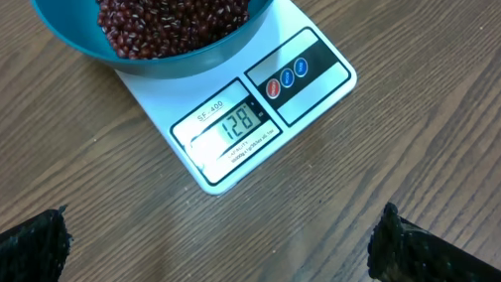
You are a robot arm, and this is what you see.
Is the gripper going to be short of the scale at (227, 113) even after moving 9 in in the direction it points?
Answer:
No
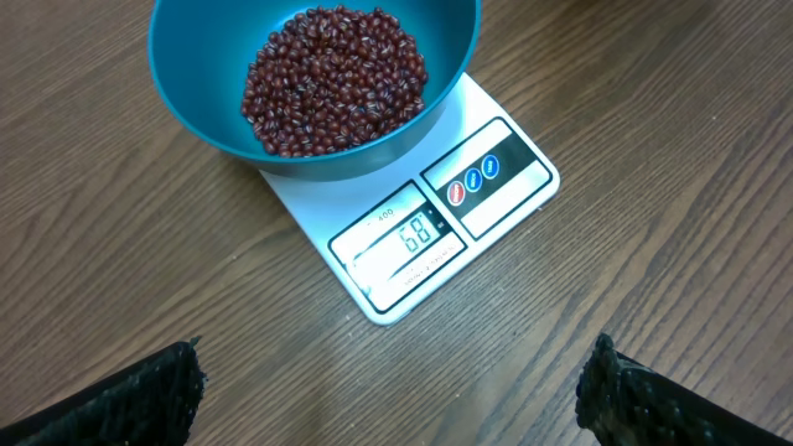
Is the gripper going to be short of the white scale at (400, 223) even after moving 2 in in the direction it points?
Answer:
Yes
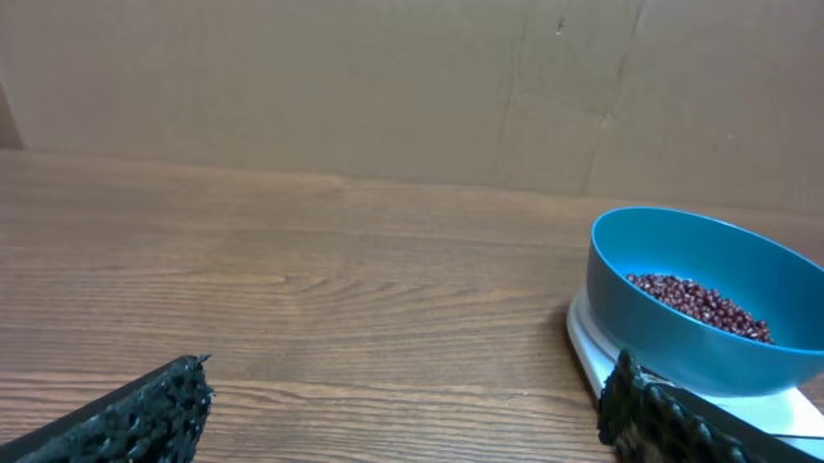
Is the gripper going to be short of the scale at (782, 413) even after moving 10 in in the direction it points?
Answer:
No
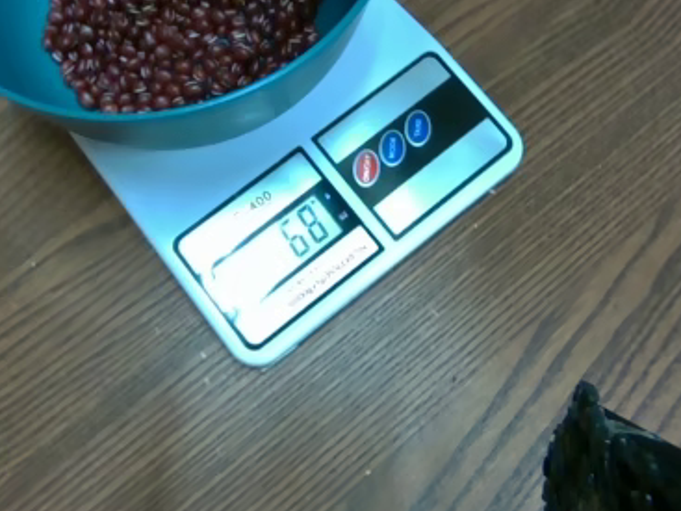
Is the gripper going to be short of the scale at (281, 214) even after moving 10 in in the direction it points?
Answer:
No
